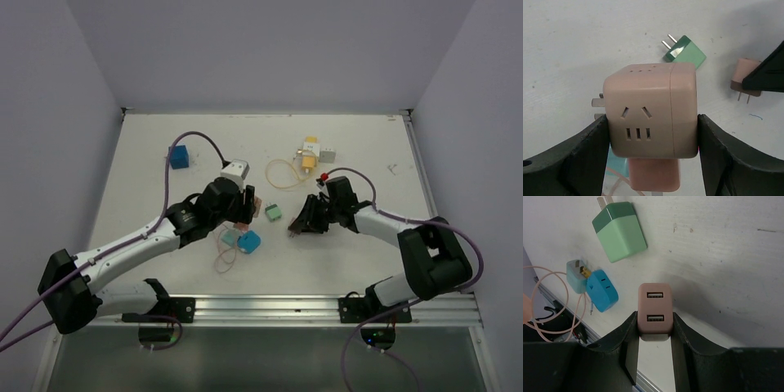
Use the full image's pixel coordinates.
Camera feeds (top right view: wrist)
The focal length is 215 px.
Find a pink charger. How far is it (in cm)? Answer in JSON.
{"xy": [654, 174], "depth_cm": 15.2}
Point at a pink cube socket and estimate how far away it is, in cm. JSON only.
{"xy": [650, 108], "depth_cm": 12.7}
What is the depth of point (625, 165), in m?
0.26
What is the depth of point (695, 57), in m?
0.29
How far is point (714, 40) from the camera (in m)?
0.33
